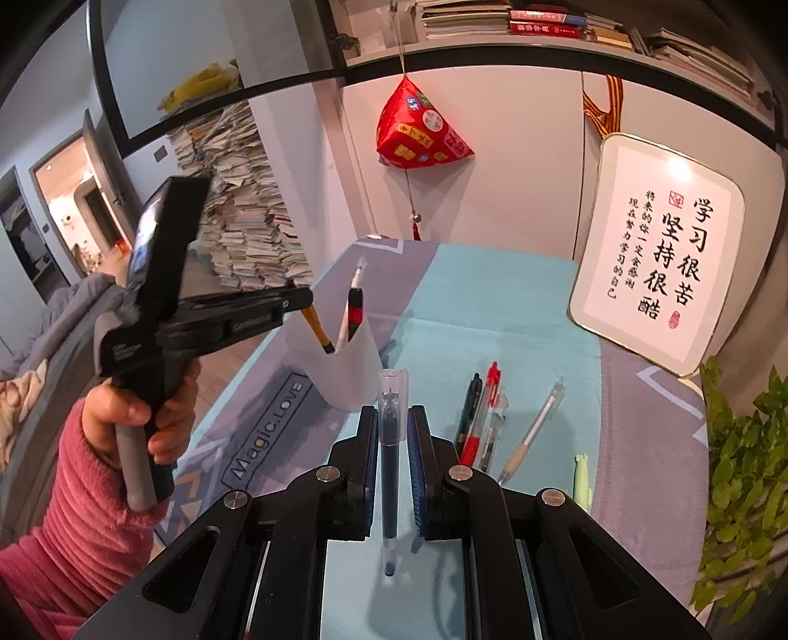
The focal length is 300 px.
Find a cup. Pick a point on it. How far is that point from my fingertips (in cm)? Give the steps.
Where the fingertips would meet: at (394, 420), depth ~ 12.9 cm
Cup: at (343, 376), depth ~ 26.7 cm
Forward = object depth - fingertip depth = 26.7 - 12.9 = 13.8 cm
Right of the fingertips ~ -4.4 cm
Down from the fingertips ~ 0.0 cm
Straight-line distance = sqrt(forward**2 + right**2 + down**2) = sqrt(13.8**2 + (-4.4)**2 + 0.0**2) = 14.5 cm
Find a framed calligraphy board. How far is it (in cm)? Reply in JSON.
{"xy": [628, 294], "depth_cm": 26.6}
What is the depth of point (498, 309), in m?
0.368
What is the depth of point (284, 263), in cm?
117.3
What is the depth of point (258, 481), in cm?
26.6
